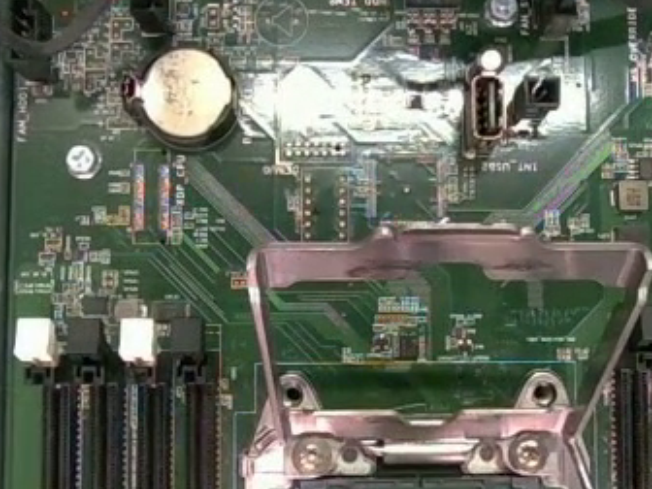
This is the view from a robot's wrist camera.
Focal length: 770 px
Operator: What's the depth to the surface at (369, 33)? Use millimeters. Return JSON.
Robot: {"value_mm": 180}
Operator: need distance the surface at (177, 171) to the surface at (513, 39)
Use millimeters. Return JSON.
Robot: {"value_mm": 82}
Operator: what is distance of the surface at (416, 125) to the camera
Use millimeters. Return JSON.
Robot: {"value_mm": 177}
